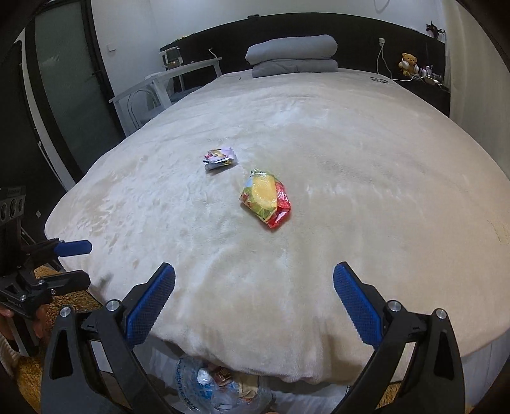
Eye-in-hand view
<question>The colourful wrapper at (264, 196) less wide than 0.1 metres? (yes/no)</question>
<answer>yes</answer>
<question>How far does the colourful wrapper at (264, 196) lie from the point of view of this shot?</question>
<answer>about 8.9 inches</answer>
